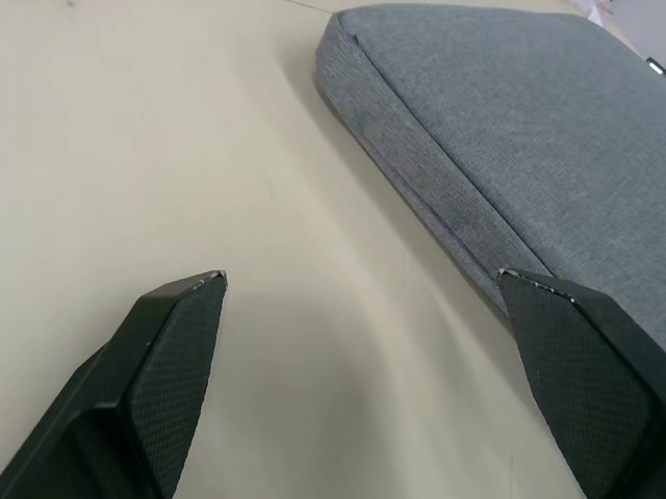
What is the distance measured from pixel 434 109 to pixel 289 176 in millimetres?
60

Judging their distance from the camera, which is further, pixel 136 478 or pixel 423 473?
pixel 423 473

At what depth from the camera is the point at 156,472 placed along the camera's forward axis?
0.212ft

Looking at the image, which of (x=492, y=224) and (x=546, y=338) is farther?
(x=492, y=224)

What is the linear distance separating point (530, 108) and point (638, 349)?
11.9cm

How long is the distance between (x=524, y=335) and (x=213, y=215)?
4.07 inches

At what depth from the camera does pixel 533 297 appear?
0.282ft

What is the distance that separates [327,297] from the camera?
5.50 inches

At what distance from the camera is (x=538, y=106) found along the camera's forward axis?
15.7 centimetres

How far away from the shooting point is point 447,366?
0.145 m

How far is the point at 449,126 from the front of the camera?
0.143 metres

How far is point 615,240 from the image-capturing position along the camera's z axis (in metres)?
0.138

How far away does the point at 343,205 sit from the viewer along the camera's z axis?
0.167 m

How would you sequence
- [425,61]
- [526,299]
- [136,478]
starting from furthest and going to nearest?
[425,61] > [526,299] > [136,478]

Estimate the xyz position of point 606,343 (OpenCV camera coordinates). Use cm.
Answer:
(4.3, 1.5, 6.4)

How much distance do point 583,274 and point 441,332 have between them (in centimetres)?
5.1

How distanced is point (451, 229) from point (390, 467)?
0.082 m

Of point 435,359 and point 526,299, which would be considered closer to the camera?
point 526,299

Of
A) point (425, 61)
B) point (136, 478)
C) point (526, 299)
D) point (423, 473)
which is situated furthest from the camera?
point (425, 61)

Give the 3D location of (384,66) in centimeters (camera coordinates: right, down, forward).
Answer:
(1.8, -6.7, 15.0)

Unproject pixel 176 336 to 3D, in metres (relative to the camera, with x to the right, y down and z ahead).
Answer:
(-0.027, 0.015, 0.071)

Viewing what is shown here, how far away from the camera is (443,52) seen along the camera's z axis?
15.9cm
